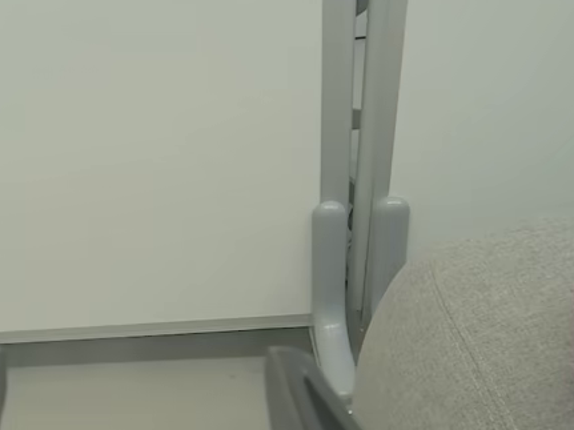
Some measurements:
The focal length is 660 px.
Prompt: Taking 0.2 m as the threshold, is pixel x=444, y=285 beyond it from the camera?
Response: Yes.

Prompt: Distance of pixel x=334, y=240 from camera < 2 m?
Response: Yes.

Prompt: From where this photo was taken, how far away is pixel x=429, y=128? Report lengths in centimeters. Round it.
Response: ~78 cm.

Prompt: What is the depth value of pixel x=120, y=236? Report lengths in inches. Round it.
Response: ~31 in.

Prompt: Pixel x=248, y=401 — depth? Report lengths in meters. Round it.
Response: ~0.83 m.

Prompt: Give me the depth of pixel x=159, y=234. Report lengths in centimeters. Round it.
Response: ~80 cm.

